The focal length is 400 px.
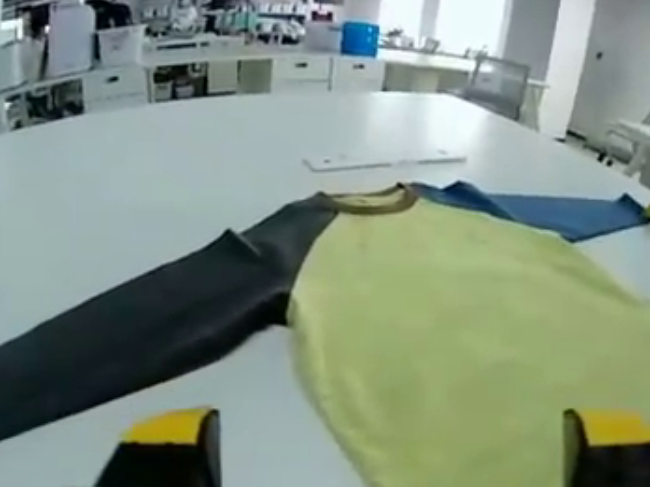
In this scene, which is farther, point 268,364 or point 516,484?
point 268,364

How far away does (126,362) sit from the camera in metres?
0.247

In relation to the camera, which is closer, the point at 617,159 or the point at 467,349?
the point at 467,349

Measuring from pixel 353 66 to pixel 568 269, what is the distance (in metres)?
2.418

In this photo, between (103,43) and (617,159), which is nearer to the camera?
(103,43)

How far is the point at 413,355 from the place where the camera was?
27.0 cm

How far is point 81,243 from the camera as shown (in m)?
0.379

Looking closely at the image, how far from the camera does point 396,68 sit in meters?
2.992

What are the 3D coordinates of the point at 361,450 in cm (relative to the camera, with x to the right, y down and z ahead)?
(1.8, 12.1, 20.6)

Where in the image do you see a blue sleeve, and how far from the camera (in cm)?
[559, 208], 51.5 cm

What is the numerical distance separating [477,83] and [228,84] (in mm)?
3165

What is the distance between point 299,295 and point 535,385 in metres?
0.195

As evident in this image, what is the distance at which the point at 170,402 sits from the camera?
229 mm

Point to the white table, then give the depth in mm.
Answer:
(55, 204), 455 mm

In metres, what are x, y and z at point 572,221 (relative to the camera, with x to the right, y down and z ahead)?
(0.350, -0.034, 0.481)

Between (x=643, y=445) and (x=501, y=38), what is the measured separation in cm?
615.3

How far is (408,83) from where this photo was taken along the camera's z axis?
312.2 centimetres

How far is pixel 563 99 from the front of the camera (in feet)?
12.744

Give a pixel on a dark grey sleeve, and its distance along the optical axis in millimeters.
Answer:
(111, 353), 253 millimeters

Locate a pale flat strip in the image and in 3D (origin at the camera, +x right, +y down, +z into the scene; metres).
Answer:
[376,157], at (0.082, -0.140, 0.626)

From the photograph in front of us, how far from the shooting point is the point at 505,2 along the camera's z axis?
4610 millimetres
